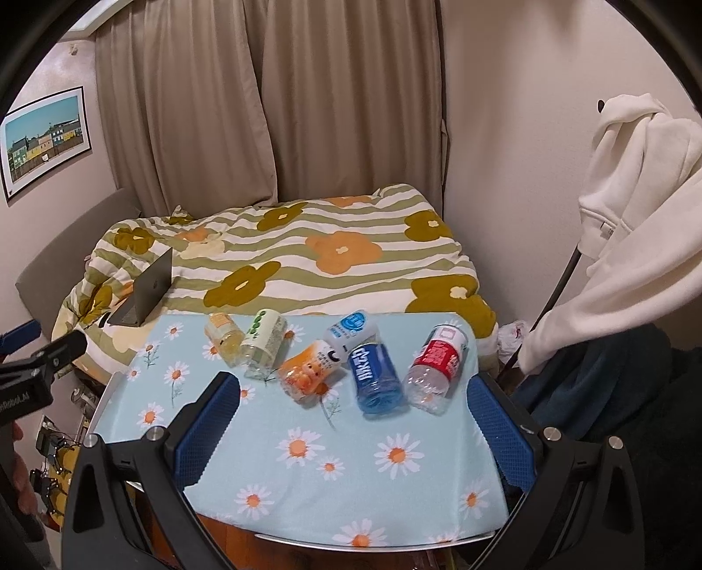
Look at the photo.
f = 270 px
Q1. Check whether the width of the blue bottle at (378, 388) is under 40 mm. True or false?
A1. false

